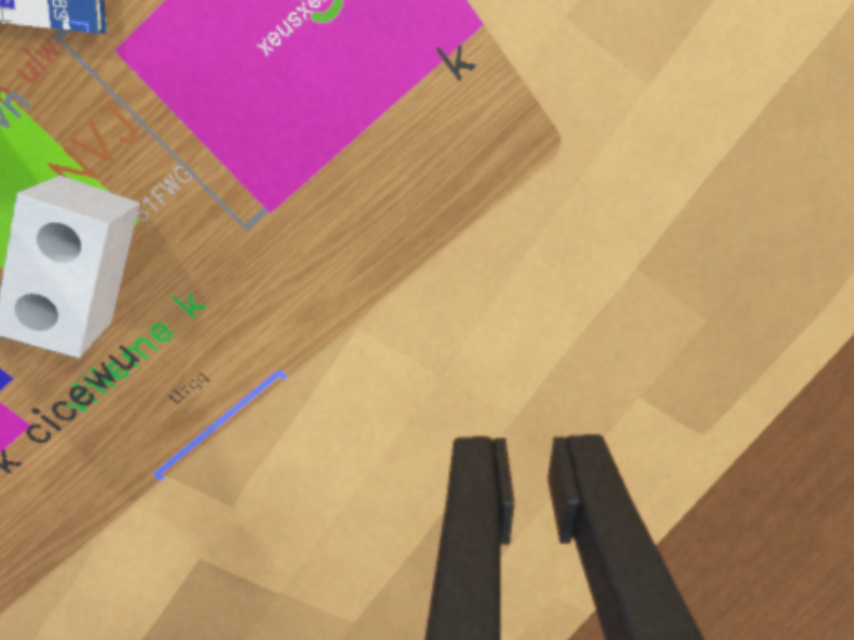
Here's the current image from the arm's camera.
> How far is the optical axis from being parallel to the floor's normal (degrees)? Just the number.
22
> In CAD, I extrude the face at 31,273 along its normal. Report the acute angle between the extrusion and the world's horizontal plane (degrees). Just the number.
90
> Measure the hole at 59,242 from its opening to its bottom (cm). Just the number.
3.0
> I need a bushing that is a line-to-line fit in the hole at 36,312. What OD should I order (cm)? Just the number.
1.9
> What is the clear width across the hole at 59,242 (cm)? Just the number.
1.9
